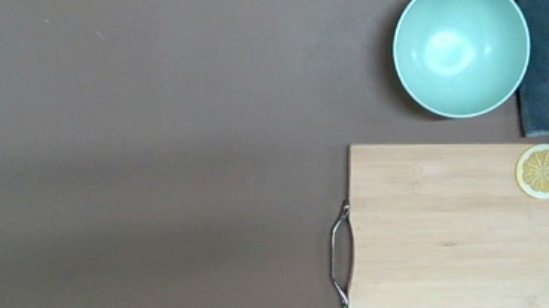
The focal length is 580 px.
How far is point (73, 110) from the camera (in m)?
0.589
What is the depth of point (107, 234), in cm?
60.3
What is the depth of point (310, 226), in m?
0.612
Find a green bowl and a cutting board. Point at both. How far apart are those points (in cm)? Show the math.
Green bowl: pixel (460, 39), depth ≈ 59.0 cm
Cutting board: pixel (460, 256), depth ≈ 61.5 cm
Difference across the image ≈ 22.8 cm
Depth difference = 61.5 - 59.0 = 2.5 cm
Total distance = √(difference across the image² + depth difference²) = √(22.8² + 2.5²) = 22.9 cm
